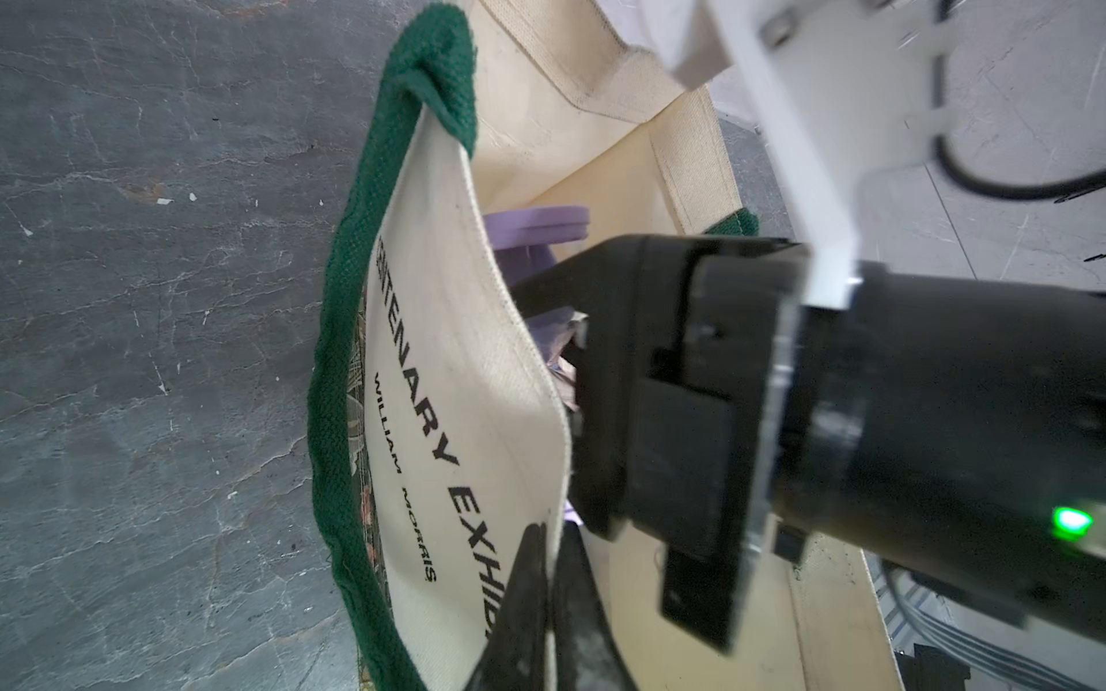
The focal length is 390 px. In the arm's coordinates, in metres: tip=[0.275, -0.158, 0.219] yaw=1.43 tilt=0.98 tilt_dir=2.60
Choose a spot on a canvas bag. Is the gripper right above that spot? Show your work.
Canvas bag: at (455, 450)
Going straight down, the gripper lands at: (396, 524)
Gap right in the image ≈ -0.023 m (measured in the arm's xy plane; from this camera angle, the point appears right of the landing spot)
Gap up in the image ≈ 0.023 m
Image right, in the arm's axes = (cos(yaw), sin(yaw)) = (cos(1.43), sin(1.43)) = (0.140, 0.990)
Image up, in the arm's axes = (-sin(yaw), cos(yaw)) = (-0.990, 0.140)
Move = gap right * image right + gap up * image up = -0.023 * (0.140, 0.990) + 0.023 * (-0.990, 0.140) = (-0.026, -0.020) m
New position = tip + move = (0.275, -0.158) + (-0.026, -0.020) = (0.249, -0.178) m
Length of the move = sqrt((-0.026)^2 + (-0.020)^2) = 0.033 m
Lined up (within 0.02 m)? 0.033 >= 0.02, so no
